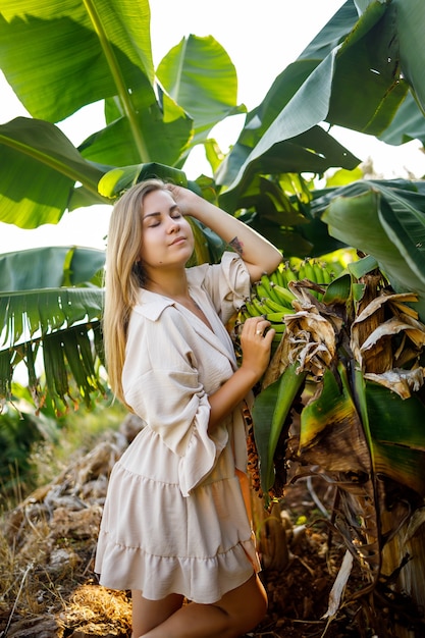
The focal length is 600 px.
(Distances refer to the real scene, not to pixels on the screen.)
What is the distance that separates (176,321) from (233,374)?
28cm

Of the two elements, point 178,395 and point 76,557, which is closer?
point 178,395

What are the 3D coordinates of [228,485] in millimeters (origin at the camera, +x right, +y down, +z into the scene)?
(60, 611, 2189)

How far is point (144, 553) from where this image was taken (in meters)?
2.10

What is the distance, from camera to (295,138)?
9.49 ft

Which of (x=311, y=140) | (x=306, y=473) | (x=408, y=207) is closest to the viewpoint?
(x=408, y=207)

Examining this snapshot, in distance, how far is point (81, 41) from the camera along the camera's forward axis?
3.21 metres

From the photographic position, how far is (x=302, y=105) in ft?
7.76

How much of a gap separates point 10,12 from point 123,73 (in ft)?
2.09

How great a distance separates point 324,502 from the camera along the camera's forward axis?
14.0 ft

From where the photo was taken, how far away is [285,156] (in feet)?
9.87

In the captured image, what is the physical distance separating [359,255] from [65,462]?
4576 millimetres

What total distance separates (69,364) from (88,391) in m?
0.18

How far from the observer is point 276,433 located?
1967 millimetres

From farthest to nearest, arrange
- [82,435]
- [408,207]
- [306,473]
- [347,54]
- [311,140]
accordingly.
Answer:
[82,435]
[311,140]
[347,54]
[306,473]
[408,207]

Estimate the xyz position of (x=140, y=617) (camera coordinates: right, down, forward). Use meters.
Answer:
(-0.26, 1.06, 2.13)

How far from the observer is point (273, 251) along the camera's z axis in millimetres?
2393

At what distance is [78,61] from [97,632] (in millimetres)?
2841

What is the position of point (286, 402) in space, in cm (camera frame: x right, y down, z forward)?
(24, 27, 195)

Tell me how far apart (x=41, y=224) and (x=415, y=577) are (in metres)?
2.81

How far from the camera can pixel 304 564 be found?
3322 mm

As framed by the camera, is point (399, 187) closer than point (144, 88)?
Yes

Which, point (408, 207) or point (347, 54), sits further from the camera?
point (347, 54)
